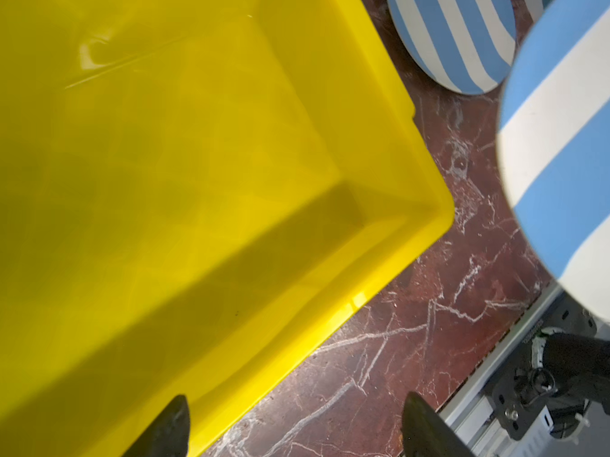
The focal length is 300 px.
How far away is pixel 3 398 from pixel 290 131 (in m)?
0.278

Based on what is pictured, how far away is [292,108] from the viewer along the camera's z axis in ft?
0.947

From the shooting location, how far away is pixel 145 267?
0.745ft

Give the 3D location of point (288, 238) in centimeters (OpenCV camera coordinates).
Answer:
(-1.5, 0.9, 27.4)

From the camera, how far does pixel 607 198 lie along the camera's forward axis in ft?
0.477

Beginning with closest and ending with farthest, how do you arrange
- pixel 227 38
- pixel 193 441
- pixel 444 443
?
pixel 444 443 < pixel 193 441 < pixel 227 38

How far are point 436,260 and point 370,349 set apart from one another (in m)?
0.121

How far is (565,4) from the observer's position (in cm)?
15.9

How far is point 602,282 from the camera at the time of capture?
0.144 metres

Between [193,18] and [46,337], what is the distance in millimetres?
250

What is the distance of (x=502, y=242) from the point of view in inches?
15.11

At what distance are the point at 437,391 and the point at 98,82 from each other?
1.352 feet

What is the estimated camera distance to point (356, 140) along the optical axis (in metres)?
0.263

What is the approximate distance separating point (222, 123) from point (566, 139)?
231 mm

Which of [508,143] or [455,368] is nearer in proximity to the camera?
[508,143]

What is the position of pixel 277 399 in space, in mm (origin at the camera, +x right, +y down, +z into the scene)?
(-25, 139, 262)

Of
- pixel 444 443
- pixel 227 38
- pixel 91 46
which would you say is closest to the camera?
pixel 444 443

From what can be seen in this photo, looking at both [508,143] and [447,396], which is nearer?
[508,143]

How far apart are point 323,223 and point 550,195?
6.73 inches

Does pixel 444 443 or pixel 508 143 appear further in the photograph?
pixel 508 143

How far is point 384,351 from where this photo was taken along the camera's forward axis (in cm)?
30.7

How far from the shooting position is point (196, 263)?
24.1cm

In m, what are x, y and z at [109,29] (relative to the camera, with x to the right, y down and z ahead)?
(-0.133, -0.127, 0.205)
